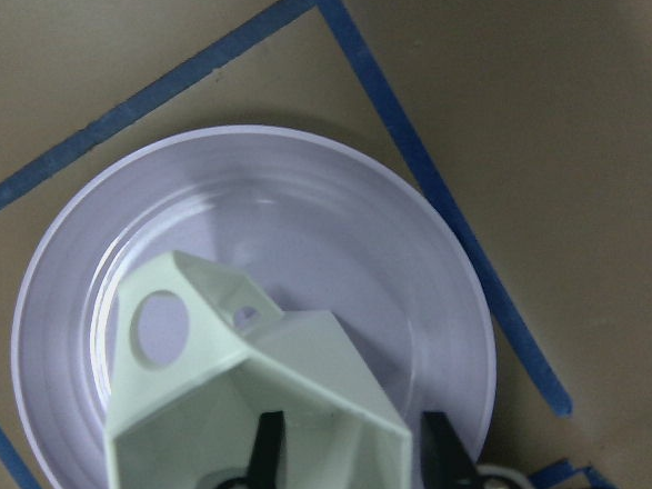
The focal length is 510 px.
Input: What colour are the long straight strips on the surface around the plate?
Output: The strips are blue.
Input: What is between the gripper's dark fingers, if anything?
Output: A wall of the pale hollow object
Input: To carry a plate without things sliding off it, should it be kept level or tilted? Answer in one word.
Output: Level
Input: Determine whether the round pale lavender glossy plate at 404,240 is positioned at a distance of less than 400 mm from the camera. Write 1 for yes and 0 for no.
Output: 1
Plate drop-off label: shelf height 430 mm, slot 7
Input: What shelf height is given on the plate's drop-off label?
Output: 430 mm
